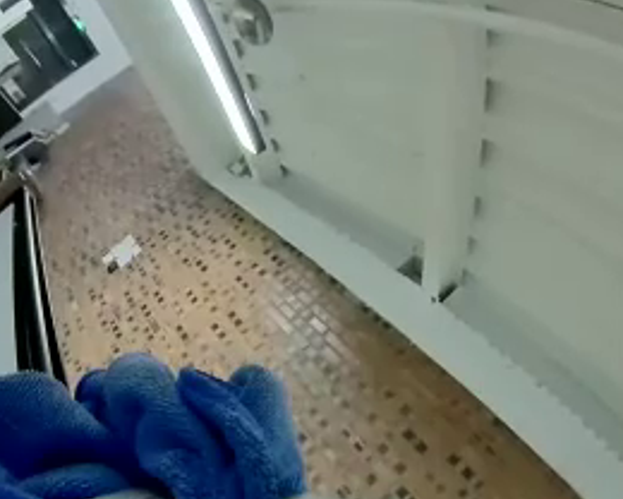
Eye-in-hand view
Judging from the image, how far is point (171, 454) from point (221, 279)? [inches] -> Point (171, 454) and point (221, 279) sit about 81.1 inches from each other.
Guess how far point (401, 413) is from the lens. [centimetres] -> Seen from the camera, point (401, 413) lies at a depth of 147.4 centimetres.
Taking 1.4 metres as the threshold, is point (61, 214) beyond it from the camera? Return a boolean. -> true
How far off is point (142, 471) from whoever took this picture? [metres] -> The distance between the lens and point (142, 471) is 0.079 metres.
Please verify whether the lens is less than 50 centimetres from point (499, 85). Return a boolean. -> false
